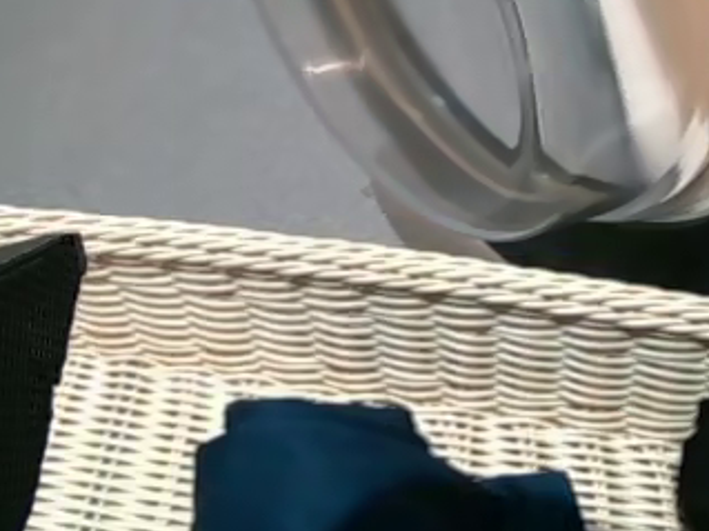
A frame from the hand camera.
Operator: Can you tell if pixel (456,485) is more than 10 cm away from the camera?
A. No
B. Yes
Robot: B.
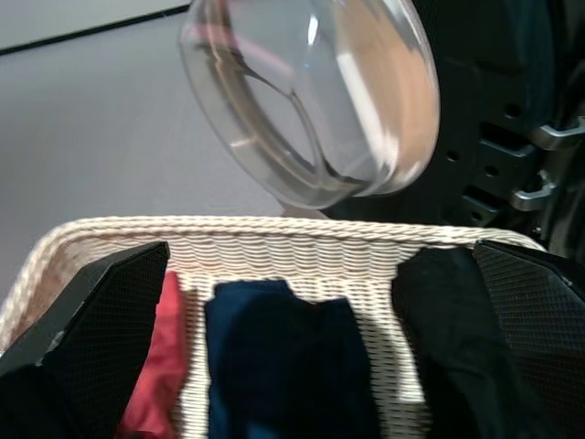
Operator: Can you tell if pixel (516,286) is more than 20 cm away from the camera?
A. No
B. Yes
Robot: A.
